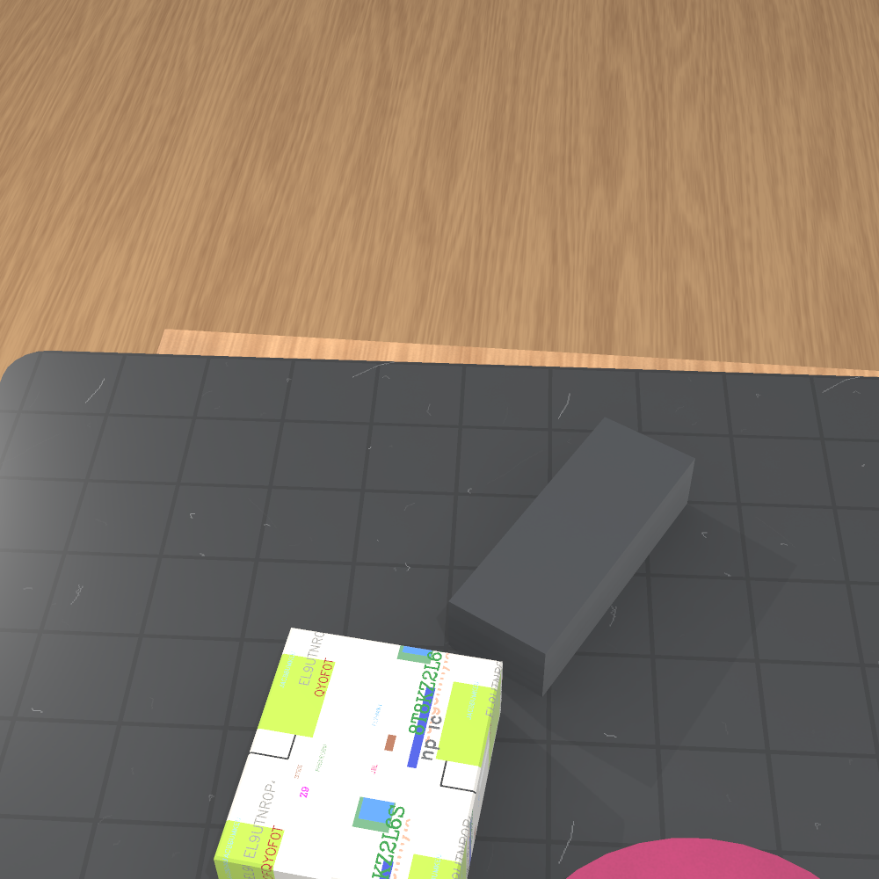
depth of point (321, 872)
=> about 40.1 cm
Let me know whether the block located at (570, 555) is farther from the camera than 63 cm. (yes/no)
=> no
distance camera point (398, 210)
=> about 182.4 cm
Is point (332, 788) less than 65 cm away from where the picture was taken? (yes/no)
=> yes
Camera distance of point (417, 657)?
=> about 45.1 cm
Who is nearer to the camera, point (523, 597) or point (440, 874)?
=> point (440, 874)
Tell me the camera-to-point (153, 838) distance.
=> about 44.1 cm
